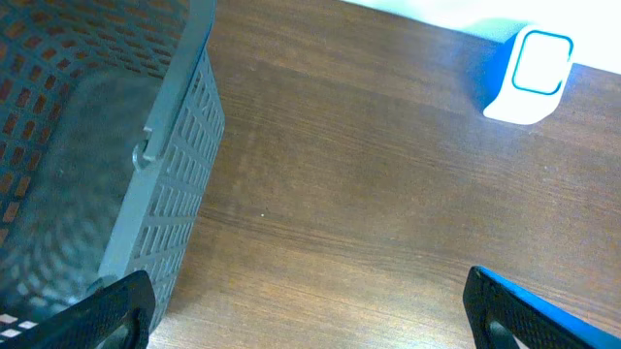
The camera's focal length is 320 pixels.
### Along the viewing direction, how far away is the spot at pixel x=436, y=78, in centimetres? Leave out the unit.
53.7

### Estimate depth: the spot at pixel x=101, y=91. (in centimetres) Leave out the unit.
48.9

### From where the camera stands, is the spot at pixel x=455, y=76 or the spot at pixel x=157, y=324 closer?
spot at pixel x=157, y=324

